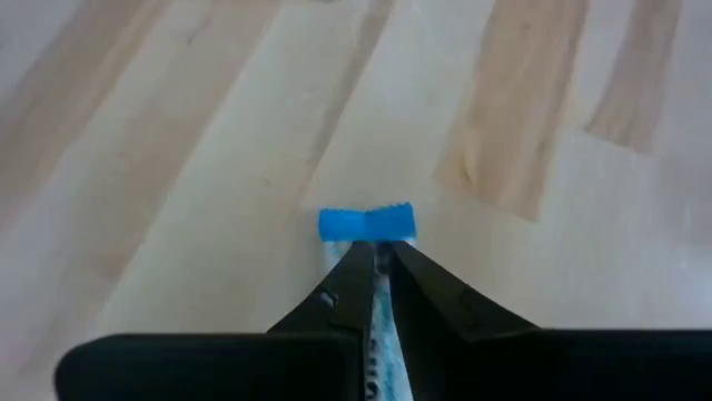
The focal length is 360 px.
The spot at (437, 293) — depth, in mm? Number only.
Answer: 73
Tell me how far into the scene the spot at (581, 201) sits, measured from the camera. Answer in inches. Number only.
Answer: 5.8
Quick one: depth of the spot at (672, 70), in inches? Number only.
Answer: 6.7
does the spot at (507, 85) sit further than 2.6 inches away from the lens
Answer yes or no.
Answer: Yes.
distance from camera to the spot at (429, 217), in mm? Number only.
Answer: 140
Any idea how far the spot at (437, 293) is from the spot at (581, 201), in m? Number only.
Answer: 0.107
